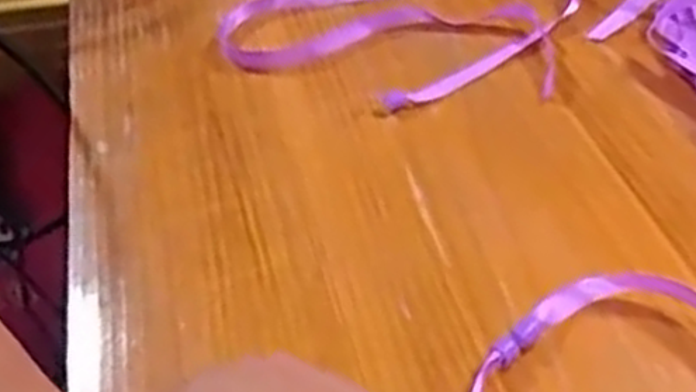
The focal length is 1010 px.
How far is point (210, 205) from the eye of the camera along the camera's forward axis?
426 millimetres

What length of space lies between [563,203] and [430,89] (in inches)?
3.92

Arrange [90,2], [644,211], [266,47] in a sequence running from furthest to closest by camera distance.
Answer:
[90,2] → [266,47] → [644,211]

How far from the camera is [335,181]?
1.392ft

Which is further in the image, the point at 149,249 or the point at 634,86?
the point at 634,86

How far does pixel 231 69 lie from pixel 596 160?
0.190 meters

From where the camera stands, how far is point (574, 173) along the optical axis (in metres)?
0.415

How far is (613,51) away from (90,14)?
29.0 cm

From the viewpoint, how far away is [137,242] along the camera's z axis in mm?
416

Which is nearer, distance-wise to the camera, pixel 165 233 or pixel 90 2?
pixel 165 233

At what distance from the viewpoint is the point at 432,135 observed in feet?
1.463

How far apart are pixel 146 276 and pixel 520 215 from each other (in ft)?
0.484

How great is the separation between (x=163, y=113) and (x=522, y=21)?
18.6cm

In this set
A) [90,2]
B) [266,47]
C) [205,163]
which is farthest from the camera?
[90,2]

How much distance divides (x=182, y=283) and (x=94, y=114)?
138 mm

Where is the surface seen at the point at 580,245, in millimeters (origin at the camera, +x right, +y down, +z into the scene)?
(88, 19, 379)

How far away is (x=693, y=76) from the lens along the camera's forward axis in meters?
0.449

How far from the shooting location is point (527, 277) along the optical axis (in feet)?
1.203

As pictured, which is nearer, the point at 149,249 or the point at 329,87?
the point at 149,249

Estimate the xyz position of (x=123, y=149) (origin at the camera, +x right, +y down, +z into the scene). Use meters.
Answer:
(-0.102, -0.021, 0.467)

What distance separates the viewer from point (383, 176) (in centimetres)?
42.6

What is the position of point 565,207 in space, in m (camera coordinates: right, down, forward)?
(0.087, 0.005, 0.398)

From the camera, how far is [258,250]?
1.315ft
